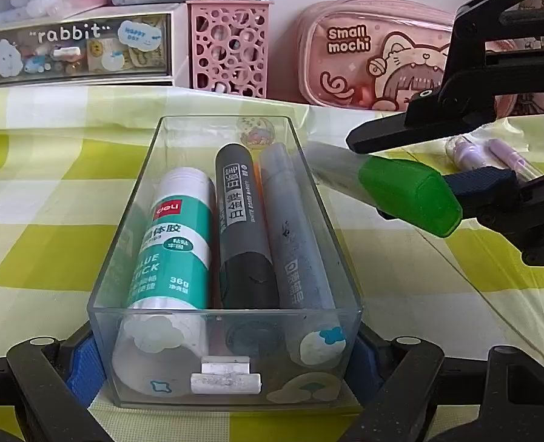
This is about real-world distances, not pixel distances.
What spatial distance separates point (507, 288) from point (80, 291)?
19.3cm

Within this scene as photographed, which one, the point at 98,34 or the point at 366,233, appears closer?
the point at 366,233

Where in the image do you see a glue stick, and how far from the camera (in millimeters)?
[179, 230], 165 millimeters

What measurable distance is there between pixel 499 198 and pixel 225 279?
0.105 m

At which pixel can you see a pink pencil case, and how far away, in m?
[374, 49], 0.363 m

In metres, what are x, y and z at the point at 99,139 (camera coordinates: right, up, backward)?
(-0.123, 0.059, -0.306)

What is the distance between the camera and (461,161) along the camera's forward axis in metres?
0.301

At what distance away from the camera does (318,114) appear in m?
0.349

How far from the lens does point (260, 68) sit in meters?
0.394

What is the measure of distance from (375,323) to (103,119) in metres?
0.224

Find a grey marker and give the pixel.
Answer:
(293,230)

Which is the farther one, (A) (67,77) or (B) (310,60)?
(B) (310,60)

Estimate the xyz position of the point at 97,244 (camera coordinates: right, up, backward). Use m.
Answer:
(-0.084, -0.011, -0.208)

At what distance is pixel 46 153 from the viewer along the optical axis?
294 millimetres

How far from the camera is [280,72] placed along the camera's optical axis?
44.1 centimetres

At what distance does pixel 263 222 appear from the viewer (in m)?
0.171

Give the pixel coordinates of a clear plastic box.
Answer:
(131, 230)

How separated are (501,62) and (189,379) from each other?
0.134m

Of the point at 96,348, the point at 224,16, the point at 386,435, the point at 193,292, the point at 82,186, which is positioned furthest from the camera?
the point at 224,16

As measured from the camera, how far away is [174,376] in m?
0.121

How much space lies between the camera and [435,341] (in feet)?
0.538

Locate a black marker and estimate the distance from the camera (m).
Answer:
[242, 219], 0.168 m
